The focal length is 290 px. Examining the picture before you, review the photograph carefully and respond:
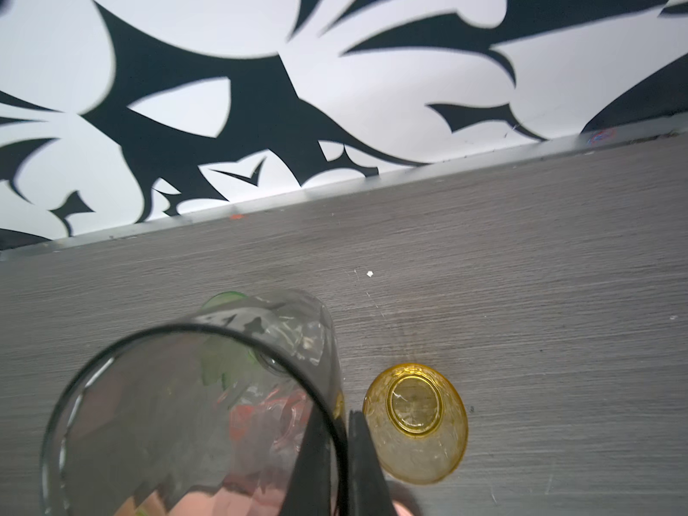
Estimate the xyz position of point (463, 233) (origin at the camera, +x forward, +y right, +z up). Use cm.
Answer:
(35.4, 14.9, 2.8)

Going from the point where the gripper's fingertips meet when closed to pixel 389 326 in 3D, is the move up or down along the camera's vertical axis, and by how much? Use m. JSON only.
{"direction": "down", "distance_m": 0.026}

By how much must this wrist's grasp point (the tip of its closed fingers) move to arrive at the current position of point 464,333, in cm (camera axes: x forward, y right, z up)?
(22.7, 13.5, -2.9)

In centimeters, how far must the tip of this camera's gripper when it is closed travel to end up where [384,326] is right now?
25.8

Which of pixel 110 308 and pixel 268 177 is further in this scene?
pixel 110 308

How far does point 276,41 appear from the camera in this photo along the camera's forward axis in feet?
0.84

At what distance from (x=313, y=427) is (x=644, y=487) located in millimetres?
361

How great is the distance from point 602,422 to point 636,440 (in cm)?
2.8

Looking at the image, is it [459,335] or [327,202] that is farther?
[327,202]

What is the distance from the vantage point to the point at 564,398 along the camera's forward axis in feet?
0.92

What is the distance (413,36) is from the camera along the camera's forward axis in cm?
25.6

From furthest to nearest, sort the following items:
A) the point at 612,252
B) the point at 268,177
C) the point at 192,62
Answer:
the point at 268,177 > the point at 612,252 > the point at 192,62

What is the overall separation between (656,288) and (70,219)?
0.81 metres

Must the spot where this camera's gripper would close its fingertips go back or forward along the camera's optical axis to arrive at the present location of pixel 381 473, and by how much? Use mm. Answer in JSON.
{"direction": "back", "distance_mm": 28}

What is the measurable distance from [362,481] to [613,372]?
0.34 metres

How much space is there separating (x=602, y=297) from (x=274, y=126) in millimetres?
403

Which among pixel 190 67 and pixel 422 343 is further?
pixel 422 343

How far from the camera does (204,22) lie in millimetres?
243

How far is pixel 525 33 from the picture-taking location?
0.26 m

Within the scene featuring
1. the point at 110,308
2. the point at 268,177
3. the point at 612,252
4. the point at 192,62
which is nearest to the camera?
the point at 192,62

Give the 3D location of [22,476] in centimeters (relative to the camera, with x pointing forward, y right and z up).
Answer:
(41.0, -45.0, -28.7)

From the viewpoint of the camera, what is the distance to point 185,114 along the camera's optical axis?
322 mm

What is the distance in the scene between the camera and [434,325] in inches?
13.04

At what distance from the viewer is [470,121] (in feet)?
1.13

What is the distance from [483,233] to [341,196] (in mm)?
196

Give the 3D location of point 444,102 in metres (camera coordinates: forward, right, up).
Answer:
(0.319, 0.112, 0.162)

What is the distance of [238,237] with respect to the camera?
1.428ft
